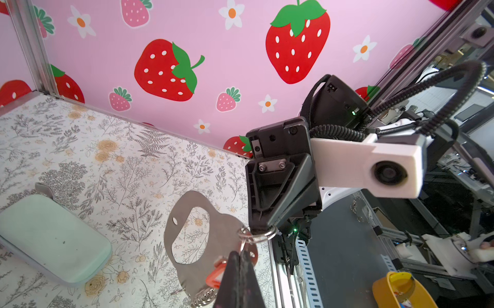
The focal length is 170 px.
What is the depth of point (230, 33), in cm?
46.8
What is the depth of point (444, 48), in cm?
49.3
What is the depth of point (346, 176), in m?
0.166
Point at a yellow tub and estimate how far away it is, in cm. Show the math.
Pixel: (398, 281)
Edge pixels: (372, 289), (425, 289)
Size in pixels = 425 - 372 = 53 px
True size ≈ 16.1 cm
Depth = focal length · true size / size in pixels = 170 · 16.1 / 53 = 51.6 cm
